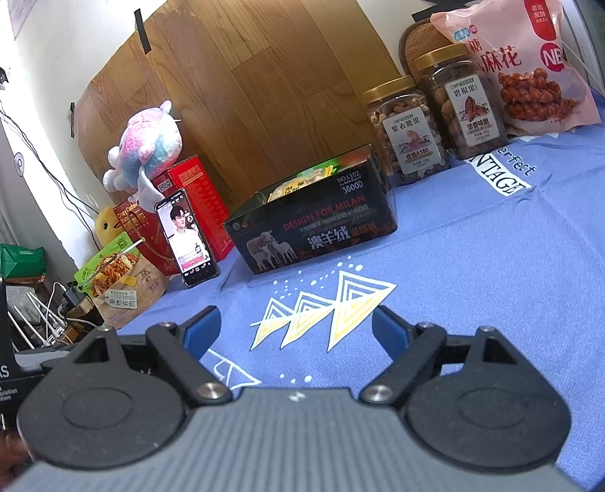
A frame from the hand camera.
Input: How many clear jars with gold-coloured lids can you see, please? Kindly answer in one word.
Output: Two
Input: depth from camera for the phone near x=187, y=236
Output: ~0.468 metres
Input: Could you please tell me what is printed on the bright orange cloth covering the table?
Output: The cloth is actually blue, and it has white and yellow triangle shapes and some lettering printed on it.
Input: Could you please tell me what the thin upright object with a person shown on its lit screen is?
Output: A mobile phone
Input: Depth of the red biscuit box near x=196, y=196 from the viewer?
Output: ~0.500 metres
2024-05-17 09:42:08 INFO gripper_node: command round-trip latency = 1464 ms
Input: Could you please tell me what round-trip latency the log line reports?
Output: 1464 ms
